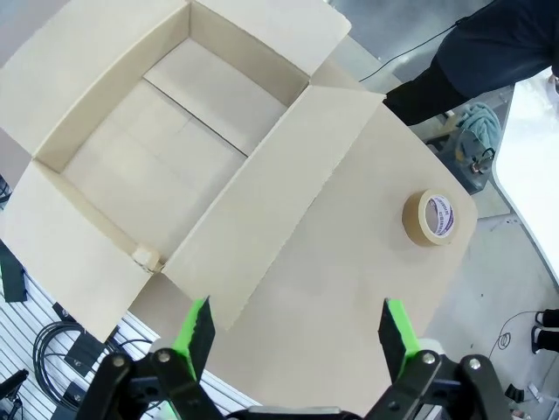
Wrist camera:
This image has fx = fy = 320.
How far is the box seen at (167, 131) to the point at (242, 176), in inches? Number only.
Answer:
7.2
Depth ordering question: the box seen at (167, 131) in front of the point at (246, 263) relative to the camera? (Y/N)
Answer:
N
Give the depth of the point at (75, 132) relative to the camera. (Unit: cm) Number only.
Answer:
39.5
